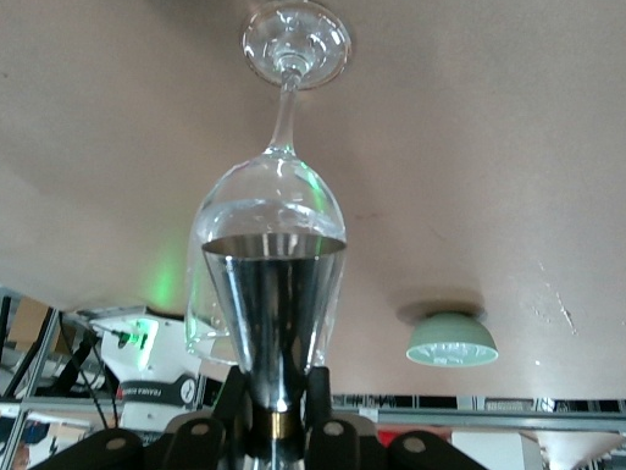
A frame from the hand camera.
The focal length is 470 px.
Operator: Looking from the camera, how much further away is pixel <161, 343> than pixel <197, 60> in meters?
Robot: By about 0.483 m.
Operator: Which one's nearer, pixel <461, 293> or pixel <68, 200>?
Robot: It looks like pixel <68, 200> is nearer.
Operator: Checking: how far is pixel <602, 161> from pixel <68, 200> in meters?
Robot: roughly 0.502 m
